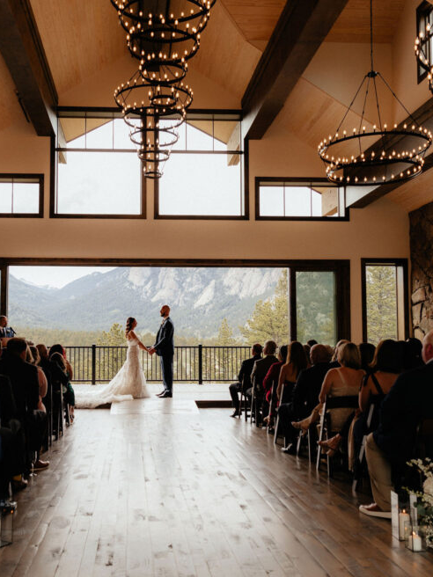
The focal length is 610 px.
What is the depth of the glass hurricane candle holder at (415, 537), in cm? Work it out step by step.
Endpoints: (416, 526), (416, 552)
Real size ≈ 13.9 cm
Apparent size = 552 - 526 = 26 px
Depth = focal length × real size / apparent size = 610 × 13.9 / 26 = 326.1 cm
